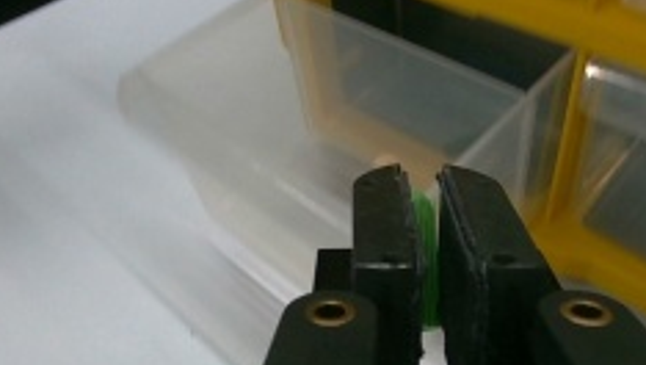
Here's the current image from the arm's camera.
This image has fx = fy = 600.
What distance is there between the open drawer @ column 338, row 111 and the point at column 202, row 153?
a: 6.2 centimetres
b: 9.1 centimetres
b: 9.1 centimetres
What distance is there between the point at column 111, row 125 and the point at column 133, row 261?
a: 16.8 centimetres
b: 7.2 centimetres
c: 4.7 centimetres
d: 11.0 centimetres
d: 11.0 centimetres
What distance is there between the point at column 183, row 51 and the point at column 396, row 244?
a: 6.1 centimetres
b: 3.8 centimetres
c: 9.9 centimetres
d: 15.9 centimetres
d: 15.9 centimetres
